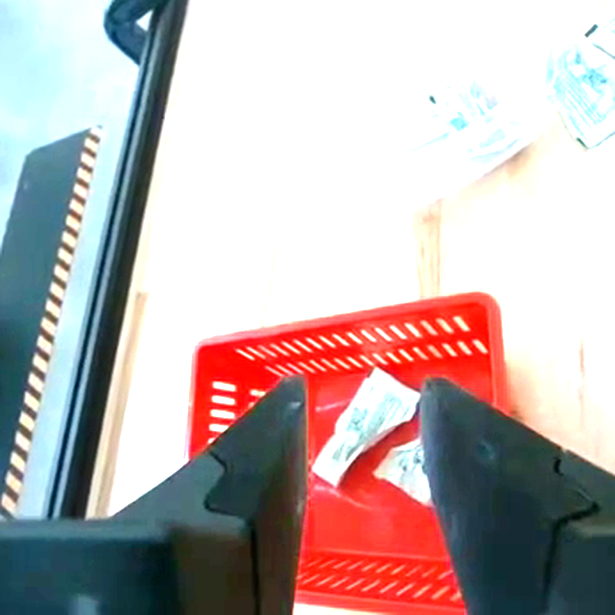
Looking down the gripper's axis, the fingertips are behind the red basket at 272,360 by 166 mm.
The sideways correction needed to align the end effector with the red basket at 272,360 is 32 mm to the left.
